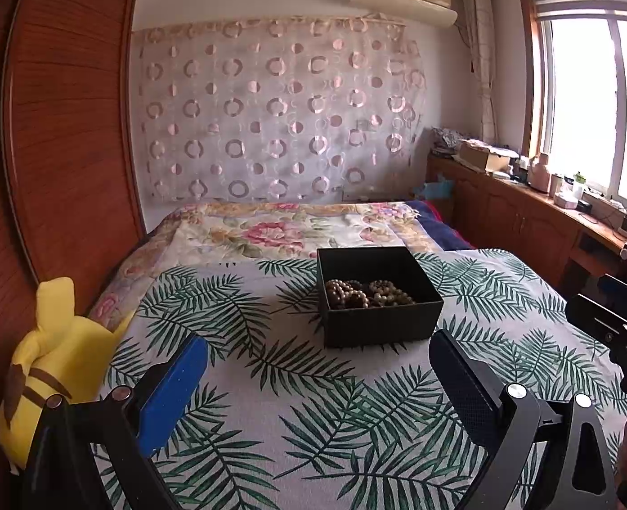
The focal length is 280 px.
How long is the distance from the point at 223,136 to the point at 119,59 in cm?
114.8

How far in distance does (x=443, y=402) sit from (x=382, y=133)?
84.12 inches

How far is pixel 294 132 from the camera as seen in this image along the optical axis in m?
1.937

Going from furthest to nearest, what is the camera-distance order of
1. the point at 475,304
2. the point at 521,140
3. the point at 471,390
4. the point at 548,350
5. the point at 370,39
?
the point at 370,39 → the point at 521,140 → the point at 475,304 → the point at 548,350 → the point at 471,390

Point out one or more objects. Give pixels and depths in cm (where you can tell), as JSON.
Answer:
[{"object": "floral quilt", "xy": [284, 232], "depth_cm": 122.2}, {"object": "yellow plush toy", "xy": [58, 363]}, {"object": "palm-leaf cloth", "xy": [319, 421], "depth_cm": 21.0}, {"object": "black open box", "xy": [380, 309], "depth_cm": 26.3}, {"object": "wooden wardrobe", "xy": [63, 129]}]

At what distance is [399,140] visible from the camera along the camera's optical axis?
2029mm

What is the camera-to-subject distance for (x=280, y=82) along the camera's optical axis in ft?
5.704

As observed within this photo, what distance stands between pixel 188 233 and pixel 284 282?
0.893 metres

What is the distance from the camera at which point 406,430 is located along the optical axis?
0.196 metres

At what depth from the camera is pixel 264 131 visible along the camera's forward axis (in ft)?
6.237

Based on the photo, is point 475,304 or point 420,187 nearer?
point 475,304

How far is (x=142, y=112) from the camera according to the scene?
5.384 ft

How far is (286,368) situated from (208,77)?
6.920ft

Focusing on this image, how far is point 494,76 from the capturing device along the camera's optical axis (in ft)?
4.919

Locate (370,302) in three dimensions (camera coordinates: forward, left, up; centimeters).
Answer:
(32.1, -6.7, -5.6)

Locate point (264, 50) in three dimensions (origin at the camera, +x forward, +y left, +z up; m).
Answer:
(1.596, 0.365, 1.496)

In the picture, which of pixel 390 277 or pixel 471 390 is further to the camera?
pixel 390 277

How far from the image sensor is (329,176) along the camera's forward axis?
214.0 cm
